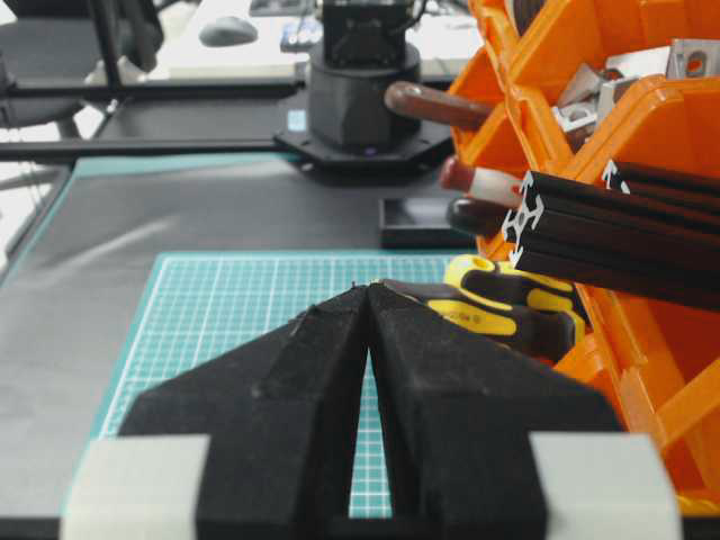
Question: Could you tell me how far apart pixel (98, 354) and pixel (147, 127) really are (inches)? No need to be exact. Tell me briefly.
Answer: Straight line: 14 inches.

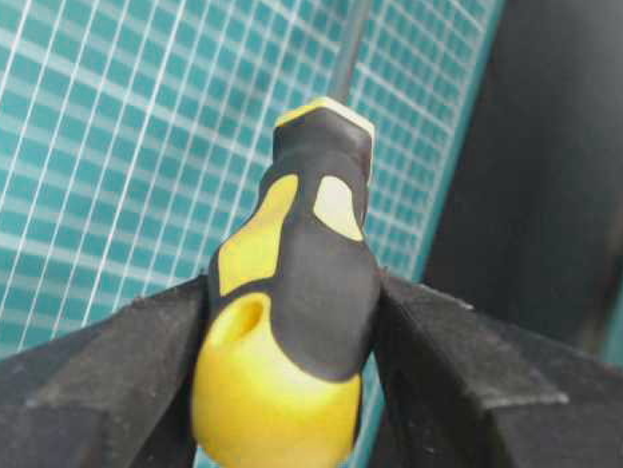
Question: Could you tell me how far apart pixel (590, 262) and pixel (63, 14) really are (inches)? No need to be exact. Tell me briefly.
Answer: Straight line: 16 inches.

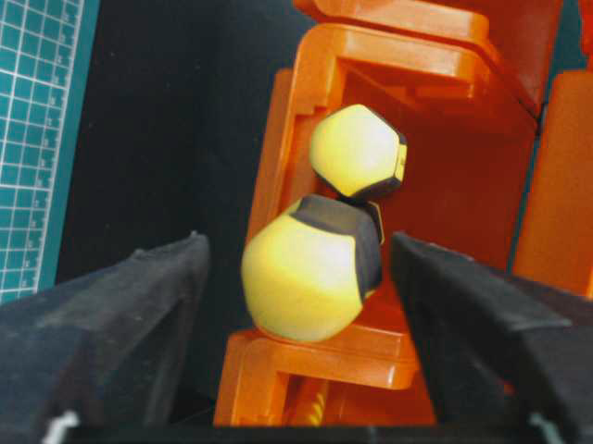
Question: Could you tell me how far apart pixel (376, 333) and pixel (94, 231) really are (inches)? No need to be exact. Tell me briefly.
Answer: Straight line: 7 inches.

